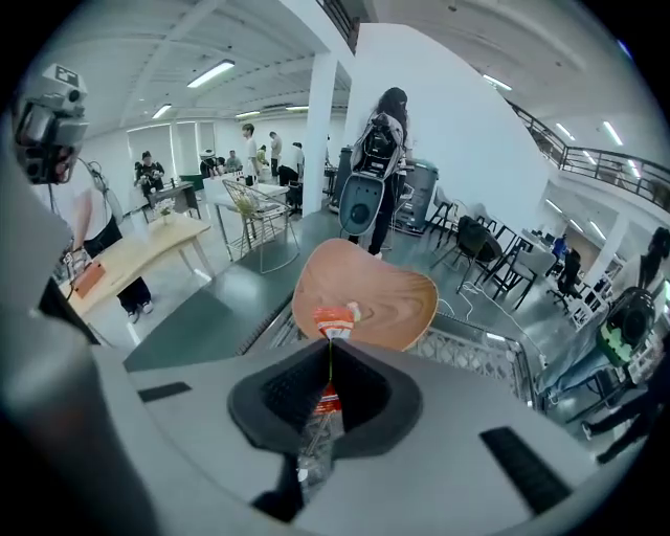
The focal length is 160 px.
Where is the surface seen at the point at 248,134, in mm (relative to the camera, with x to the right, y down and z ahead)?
(-1532, -2351, 2191)

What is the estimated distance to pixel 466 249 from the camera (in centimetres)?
127.7

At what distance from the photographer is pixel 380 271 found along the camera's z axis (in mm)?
336

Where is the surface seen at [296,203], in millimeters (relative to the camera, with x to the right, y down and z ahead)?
(-661, -1100, 2753)

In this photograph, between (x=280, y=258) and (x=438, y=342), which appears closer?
(x=438, y=342)

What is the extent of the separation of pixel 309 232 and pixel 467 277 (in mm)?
2071

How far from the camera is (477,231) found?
1065mm

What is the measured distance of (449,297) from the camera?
1.320 m

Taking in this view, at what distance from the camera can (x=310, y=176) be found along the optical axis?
86.58 inches

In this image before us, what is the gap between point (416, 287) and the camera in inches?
11.13

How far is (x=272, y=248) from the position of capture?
161.7 centimetres

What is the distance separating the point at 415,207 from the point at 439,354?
2299 mm

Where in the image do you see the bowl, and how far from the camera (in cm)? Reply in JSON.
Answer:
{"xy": [387, 297], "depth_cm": 31.4}

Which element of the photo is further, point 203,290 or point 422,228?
point 422,228

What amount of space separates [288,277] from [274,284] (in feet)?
0.422

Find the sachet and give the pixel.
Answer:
[333, 318]

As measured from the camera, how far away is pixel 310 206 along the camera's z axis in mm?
2502

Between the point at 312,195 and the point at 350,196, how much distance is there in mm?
1439

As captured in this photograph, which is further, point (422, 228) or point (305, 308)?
point (422, 228)
